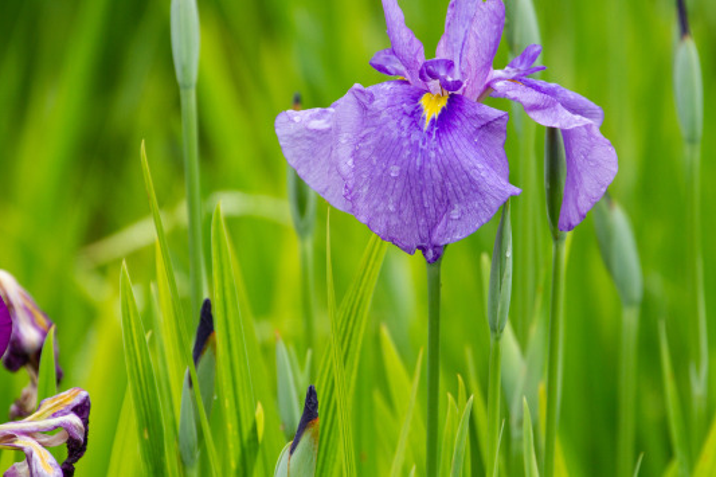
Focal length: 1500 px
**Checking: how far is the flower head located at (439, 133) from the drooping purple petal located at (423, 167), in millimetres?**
About 15 mm, straight-line.

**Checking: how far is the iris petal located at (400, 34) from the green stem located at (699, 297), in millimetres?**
About 253 mm, straight-line.

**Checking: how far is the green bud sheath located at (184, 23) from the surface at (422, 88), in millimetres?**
About 149 mm, straight-line.

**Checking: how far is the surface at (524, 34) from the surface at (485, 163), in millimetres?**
About 170 mm, straight-line.

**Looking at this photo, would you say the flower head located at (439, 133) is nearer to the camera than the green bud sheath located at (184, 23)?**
yes

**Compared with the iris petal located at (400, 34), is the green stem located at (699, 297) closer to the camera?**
no

